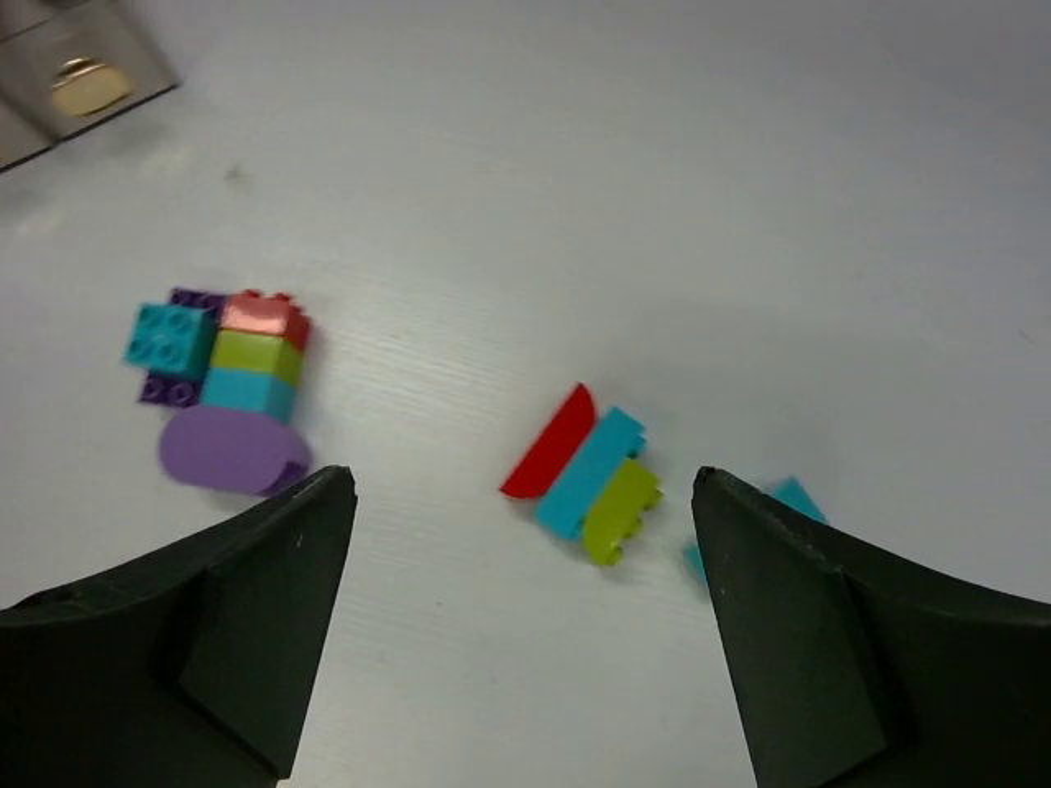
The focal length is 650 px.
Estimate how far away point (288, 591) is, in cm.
11.1
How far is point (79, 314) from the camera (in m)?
0.351
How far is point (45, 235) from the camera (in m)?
0.364
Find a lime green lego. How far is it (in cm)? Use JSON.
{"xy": [614, 517], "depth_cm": 28.6}
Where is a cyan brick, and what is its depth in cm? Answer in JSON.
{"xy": [618, 439], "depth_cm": 29.4}
